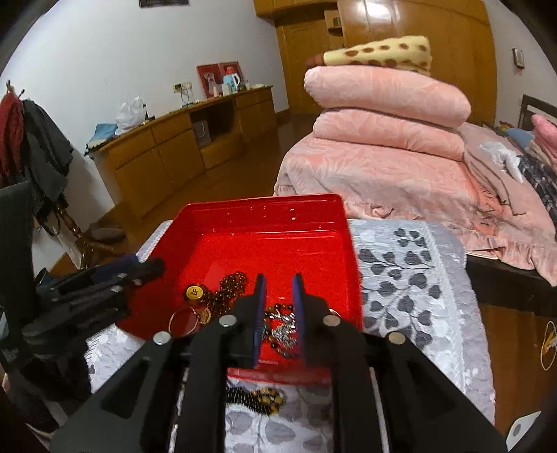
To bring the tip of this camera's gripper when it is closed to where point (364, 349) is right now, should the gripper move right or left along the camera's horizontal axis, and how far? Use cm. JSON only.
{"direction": "right", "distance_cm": 2.8}

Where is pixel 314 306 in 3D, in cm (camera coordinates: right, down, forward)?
(1.5, 3.4, 8.9)

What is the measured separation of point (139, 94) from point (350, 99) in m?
1.855

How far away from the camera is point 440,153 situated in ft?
1.943

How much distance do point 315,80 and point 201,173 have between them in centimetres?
140.6

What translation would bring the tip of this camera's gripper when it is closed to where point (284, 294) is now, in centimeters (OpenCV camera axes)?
(0.6, 4.4, 12.8)

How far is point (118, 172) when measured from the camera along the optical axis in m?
1.116

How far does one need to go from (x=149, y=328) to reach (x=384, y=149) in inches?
33.09

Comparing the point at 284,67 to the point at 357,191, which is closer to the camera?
the point at 357,191

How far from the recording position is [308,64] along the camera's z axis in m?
0.690

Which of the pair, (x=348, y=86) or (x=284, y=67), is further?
(x=284, y=67)

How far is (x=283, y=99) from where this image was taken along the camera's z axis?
11.095ft

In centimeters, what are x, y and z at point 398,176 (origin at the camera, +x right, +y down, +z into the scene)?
(36.3, -16.0, 56.4)

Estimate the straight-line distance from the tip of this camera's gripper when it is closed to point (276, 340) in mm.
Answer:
109

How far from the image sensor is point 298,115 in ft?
11.074

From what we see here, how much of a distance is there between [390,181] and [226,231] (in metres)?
0.492

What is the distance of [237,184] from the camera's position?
5.226ft

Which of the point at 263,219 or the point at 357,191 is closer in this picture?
the point at 263,219

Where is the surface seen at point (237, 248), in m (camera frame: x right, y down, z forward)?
(-0.065, 0.032, 0.332)

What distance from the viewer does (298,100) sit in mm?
3373

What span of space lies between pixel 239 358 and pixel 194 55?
2720 mm

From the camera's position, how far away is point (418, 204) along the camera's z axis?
1.789 ft

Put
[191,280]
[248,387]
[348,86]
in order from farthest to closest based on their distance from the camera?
1. [348,86]
2. [191,280]
3. [248,387]

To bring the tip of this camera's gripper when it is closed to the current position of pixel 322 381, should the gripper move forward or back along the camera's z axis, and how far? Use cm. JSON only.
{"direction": "forward", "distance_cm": 1.9}

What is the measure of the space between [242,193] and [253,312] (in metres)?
1.441

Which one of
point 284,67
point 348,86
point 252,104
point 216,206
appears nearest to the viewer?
point 216,206

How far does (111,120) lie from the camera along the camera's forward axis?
3.990 ft
